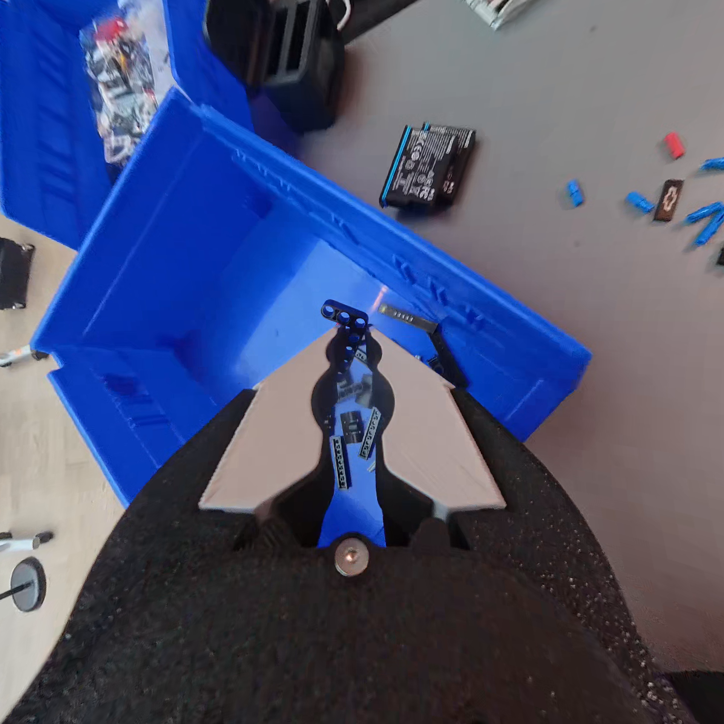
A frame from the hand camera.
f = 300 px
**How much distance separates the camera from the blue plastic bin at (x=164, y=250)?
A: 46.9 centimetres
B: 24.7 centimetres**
B: 24.7 centimetres

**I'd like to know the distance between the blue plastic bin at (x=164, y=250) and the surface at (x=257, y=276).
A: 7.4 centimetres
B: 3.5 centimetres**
A: 7.4 centimetres

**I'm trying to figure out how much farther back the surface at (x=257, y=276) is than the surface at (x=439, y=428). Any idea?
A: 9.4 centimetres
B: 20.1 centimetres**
B: 20.1 centimetres

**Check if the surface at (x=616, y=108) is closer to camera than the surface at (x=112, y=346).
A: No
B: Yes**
B: Yes

